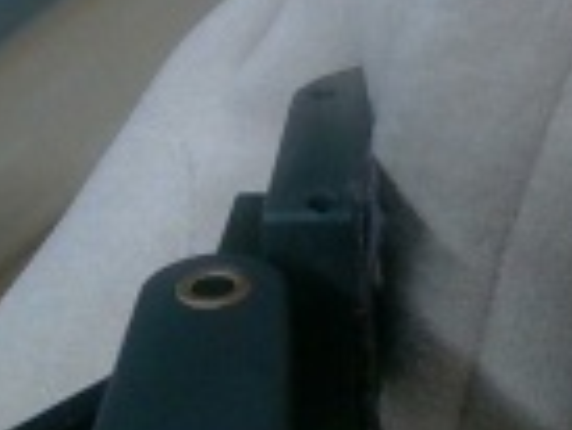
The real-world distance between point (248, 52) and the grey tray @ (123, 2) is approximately 9.8 cm.
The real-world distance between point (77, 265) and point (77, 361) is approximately 1.4 cm.
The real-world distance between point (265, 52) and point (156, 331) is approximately 6.5 cm.
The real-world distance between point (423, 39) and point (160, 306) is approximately 3.3 cm.
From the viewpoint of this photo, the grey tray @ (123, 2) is 21.7 cm away.
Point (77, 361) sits 11.6 cm from the camera.
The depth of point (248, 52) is 12.9 cm.
